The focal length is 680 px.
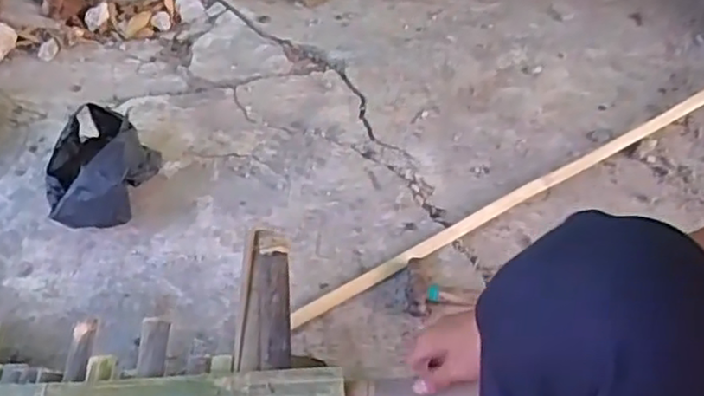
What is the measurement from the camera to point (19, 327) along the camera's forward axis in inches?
33.89

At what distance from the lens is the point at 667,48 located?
126.9 cm

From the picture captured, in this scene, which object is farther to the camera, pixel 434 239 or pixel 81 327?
pixel 434 239

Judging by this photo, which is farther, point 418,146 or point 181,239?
point 418,146

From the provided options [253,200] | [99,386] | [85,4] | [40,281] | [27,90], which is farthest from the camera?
[85,4]

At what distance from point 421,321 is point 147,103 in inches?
23.85

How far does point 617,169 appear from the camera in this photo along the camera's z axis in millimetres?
1103

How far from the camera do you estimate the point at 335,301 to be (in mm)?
900

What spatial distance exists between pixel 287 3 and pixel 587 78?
56.3cm

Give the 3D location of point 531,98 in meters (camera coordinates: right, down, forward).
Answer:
(0.301, -0.170, 1.189)

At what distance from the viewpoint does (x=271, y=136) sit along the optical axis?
1100 millimetres

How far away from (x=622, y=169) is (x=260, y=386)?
0.69m

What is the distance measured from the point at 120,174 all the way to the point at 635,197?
765 millimetres

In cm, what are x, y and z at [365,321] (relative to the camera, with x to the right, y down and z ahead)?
(1.5, 15.8, 88.8)

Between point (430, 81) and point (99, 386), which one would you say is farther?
point (430, 81)

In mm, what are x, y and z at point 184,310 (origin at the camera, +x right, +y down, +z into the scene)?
(-222, 149, 886)

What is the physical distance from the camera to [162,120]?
1.10 m

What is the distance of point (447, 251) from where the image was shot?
0.97 metres

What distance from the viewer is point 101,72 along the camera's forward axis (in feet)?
3.97

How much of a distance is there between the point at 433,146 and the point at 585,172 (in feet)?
0.75

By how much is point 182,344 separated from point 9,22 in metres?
0.81

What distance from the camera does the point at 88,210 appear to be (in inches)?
35.69

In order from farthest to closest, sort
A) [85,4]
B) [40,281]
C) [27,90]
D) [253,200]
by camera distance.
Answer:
[85,4] → [27,90] → [253,200] → [40,281]
